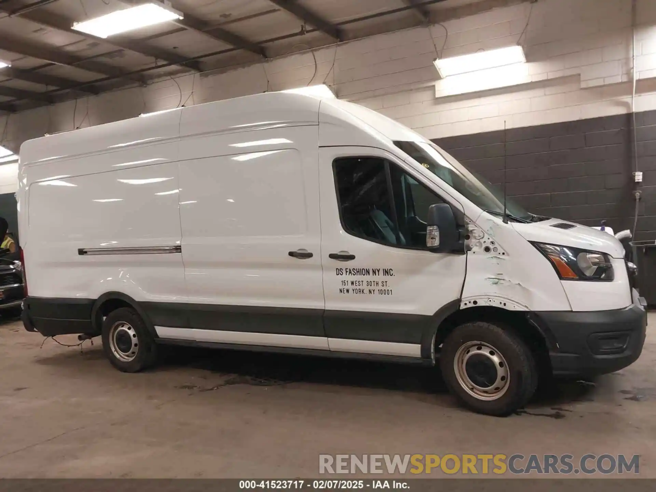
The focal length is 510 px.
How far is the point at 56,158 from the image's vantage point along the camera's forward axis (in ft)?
17.3

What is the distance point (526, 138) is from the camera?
7570 mm

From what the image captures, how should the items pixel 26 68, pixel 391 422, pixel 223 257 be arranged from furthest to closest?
pixel 26 68 → pixel 223 257 → pixel 391 422

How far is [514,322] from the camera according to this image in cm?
363

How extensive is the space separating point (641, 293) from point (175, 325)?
241 inches

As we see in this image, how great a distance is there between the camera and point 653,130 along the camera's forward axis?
22.6 feet

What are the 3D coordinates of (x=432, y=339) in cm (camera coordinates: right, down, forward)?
(77, 69, 374)

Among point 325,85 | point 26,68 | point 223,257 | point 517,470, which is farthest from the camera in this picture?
point 26,68

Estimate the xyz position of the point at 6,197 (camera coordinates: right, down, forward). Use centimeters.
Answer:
(-843, -127, 1333)

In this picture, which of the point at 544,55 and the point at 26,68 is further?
the point at 26,68

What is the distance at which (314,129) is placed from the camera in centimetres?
402

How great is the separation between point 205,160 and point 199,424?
2.19 meters

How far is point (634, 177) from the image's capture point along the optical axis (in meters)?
7.02

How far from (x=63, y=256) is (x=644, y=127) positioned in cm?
747

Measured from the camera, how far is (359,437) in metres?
3.44

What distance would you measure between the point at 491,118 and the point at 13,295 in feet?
26.9

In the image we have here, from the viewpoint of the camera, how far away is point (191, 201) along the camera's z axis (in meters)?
4.52

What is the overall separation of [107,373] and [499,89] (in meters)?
6.56

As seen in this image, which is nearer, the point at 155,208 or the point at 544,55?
the point at 155,208

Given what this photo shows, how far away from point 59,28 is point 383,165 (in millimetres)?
6872

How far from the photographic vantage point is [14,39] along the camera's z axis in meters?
8.67

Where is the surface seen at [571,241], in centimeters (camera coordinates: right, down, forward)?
(166, -3, 346)

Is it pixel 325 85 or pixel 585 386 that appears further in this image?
pixel 325 85
